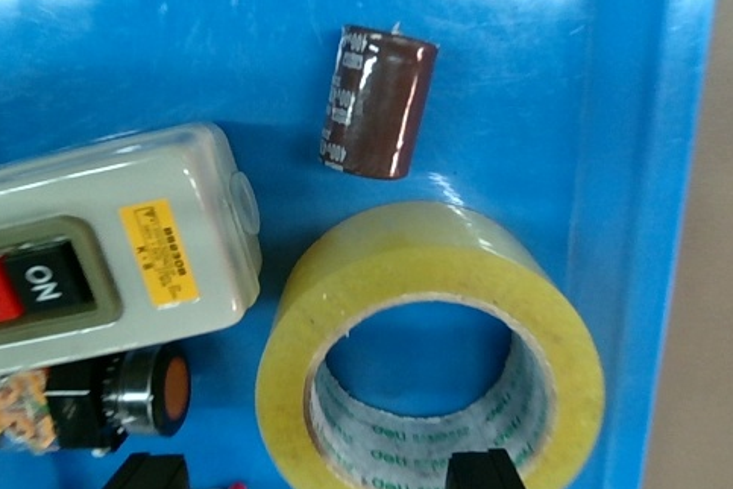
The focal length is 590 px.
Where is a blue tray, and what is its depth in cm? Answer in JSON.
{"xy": [41, 20], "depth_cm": 18.5}
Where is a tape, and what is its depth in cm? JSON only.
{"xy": [366, 463], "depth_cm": 20.8}
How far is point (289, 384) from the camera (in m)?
0.180
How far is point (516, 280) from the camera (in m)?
0.168
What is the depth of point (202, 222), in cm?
15.6
